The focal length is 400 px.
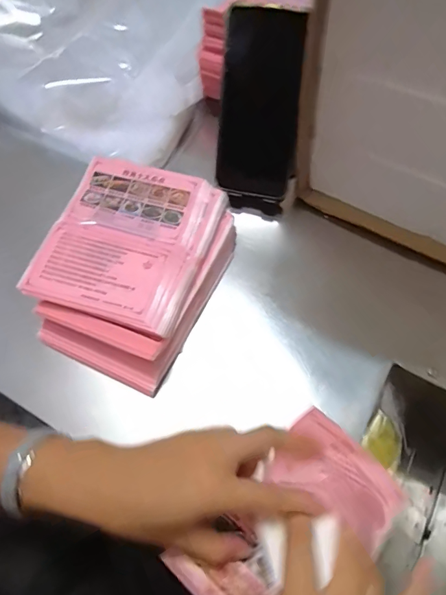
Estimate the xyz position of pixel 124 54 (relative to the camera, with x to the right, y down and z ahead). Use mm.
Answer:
(-132, -326, 531)

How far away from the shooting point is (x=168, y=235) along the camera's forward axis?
14.79 inches

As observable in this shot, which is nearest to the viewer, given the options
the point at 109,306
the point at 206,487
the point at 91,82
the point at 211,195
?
the point at 206,487

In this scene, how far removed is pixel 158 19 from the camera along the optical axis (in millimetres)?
593

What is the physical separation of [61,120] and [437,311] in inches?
18.88

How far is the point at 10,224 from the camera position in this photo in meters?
0.575

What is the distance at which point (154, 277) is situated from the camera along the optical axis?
345 mm

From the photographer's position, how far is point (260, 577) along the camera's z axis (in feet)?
0.881

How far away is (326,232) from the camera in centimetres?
42.0

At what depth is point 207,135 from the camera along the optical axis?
1.582 feet

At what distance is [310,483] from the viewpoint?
0.278m

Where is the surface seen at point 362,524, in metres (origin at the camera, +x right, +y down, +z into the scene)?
(0.099, 0.161, 0.280)

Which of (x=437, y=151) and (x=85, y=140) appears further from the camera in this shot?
(x=85, y=140)

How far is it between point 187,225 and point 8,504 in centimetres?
26.0

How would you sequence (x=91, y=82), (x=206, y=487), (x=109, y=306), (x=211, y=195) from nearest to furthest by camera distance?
(x=206, y=487) < (x=109, y=306) < (x=211, y=195) < (x=91, y=82)

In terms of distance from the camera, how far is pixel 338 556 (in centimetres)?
24.9

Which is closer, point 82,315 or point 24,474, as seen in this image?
point 24,474

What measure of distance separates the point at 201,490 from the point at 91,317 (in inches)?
6.70

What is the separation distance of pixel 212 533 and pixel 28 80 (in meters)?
0.493

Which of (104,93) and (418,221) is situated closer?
(418,221)

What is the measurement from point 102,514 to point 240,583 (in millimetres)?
106

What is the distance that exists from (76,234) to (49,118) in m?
0.212

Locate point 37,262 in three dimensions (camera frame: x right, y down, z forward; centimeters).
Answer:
(-16.6, -3.1, 35.3)
